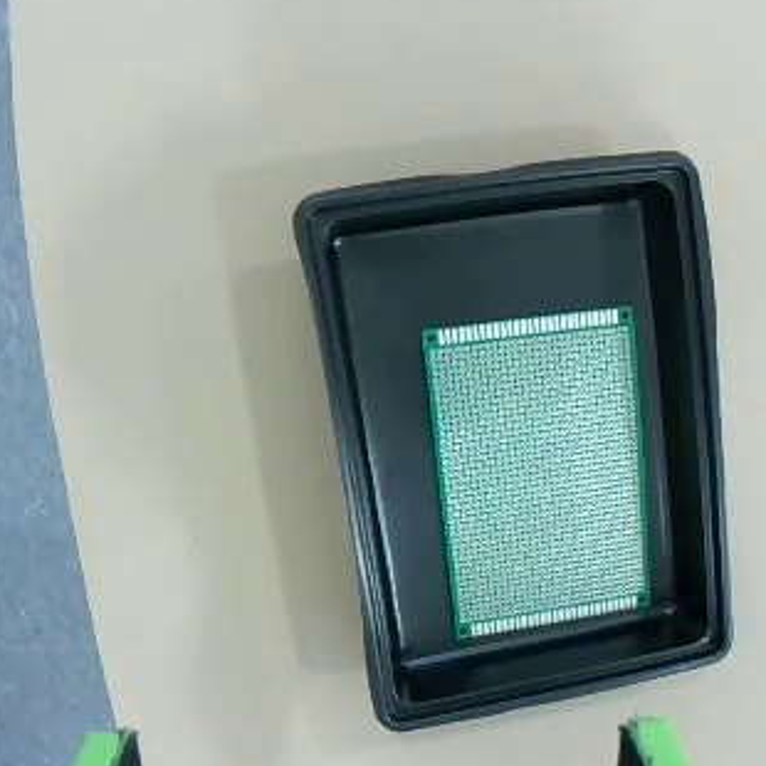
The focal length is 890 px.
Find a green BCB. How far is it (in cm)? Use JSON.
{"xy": [539, 475], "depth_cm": 32.7}
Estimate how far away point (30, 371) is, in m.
1.142
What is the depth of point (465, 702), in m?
0.320
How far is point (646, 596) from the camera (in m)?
0.342
